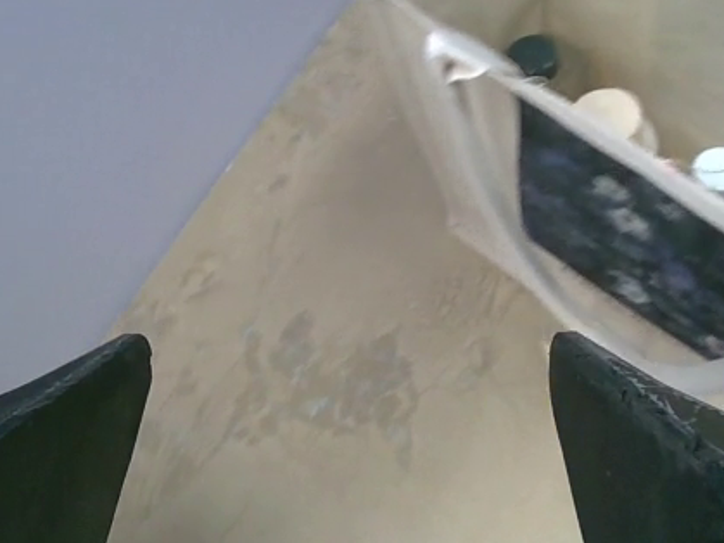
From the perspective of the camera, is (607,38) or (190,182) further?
(190,182)

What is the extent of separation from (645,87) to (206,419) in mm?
456

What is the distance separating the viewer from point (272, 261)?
0.658m

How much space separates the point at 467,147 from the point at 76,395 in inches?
10.75

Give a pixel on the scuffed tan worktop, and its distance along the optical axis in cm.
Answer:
(325, 384), 58.9 cm

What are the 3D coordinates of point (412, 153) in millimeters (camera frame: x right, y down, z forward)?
(50, -117, 659)

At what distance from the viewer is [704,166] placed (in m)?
0.386

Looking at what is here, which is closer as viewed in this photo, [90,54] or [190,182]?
[90,54]

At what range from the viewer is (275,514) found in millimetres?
558

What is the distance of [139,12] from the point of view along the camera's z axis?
1.898 ft

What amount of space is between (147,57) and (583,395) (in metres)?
0.575

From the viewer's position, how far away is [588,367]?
122 millimetres

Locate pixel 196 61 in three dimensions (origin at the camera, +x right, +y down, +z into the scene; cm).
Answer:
(-16.1, -20.4, 64.6)

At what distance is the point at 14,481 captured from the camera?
96mm

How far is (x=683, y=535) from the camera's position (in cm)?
8.5

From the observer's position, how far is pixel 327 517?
0.543 meters

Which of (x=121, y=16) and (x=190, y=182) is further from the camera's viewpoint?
(x=190, y=182)

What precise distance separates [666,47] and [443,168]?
0.172 m
